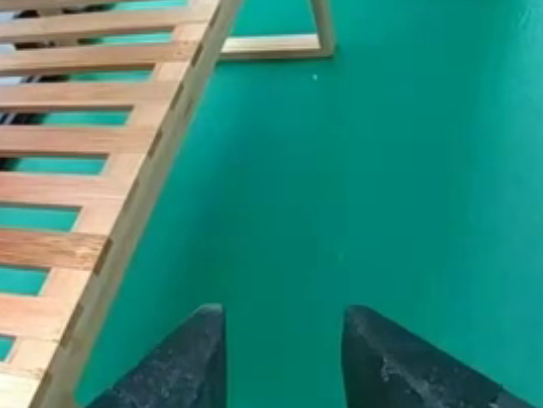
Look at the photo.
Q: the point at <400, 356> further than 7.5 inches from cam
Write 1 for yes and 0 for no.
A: 0
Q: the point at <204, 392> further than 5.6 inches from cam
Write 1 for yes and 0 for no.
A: 0
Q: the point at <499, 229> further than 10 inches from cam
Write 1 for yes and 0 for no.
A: 1
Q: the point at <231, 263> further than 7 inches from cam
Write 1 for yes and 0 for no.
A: 1
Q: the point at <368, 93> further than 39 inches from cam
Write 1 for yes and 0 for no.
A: 0
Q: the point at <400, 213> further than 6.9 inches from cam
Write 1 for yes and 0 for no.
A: 1
